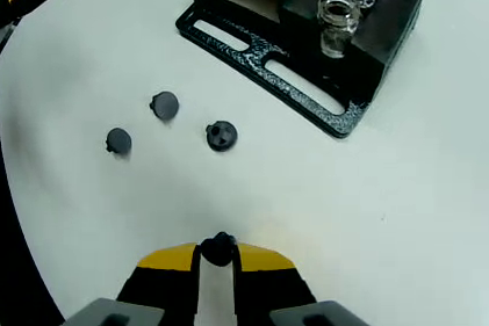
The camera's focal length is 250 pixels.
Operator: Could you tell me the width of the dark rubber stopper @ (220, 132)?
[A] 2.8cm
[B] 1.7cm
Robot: [B]
